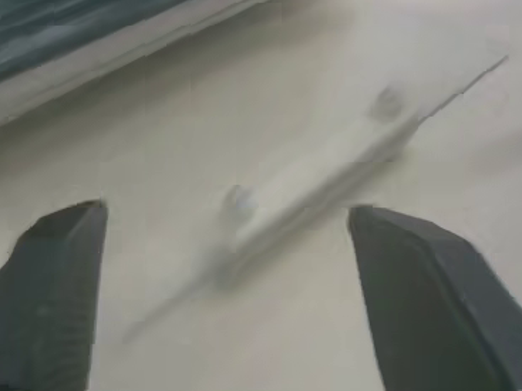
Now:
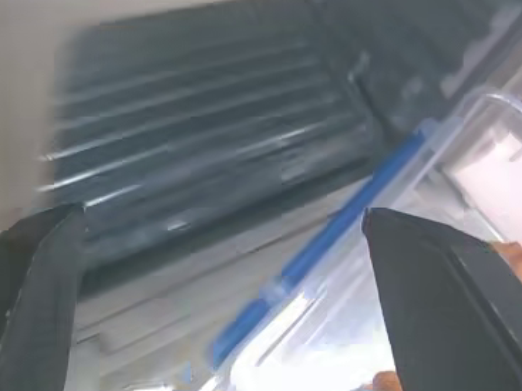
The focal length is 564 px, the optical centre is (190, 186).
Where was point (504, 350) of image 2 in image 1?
on the gripper
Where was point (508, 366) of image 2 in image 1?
on the gripper
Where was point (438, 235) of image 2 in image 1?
on the gripper
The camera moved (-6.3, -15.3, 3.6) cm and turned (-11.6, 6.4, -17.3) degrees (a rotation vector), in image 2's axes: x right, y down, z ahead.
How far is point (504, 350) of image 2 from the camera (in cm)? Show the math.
In image 1: it moves with the camera, so can't triangulate
Depth by eye ≈ 6.4 cm
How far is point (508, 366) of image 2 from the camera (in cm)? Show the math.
In image 1: it moves with the camera, so can't triangulate
Depth by eye ≈ 6.3 cm
